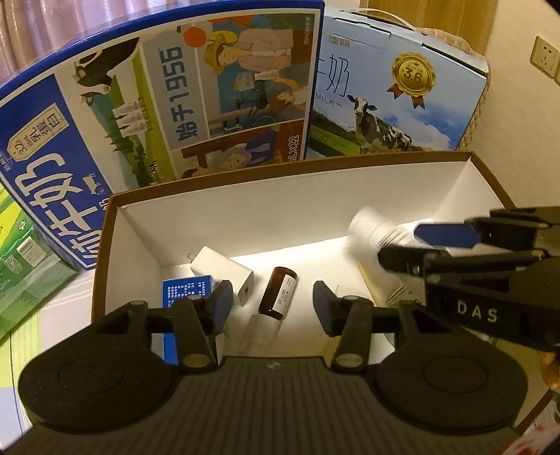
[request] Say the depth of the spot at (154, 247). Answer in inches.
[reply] approximately 8.9 inches
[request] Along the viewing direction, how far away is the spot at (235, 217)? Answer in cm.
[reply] approximately 21.6 centimeters
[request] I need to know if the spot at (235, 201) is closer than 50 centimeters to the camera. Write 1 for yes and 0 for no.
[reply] 1
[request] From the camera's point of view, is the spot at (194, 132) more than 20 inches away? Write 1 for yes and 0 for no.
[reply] 0
